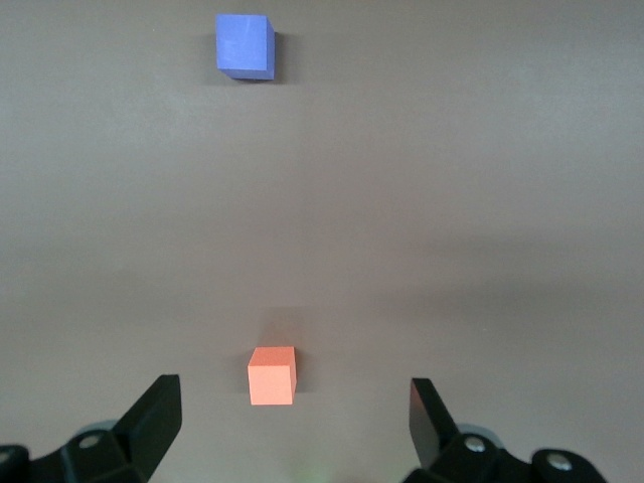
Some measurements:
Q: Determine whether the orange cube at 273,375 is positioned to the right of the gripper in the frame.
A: no
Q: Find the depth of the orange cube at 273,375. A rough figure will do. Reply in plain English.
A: The distance between the lens and the orange cube at 273,375 is 0.55 m.
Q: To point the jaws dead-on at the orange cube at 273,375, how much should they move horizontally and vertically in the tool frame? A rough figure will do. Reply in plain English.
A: The sideways and vertical offset from the gripper's axis to the orange cube at 273,375 is 0.06 m to the left and 0.17 m down.
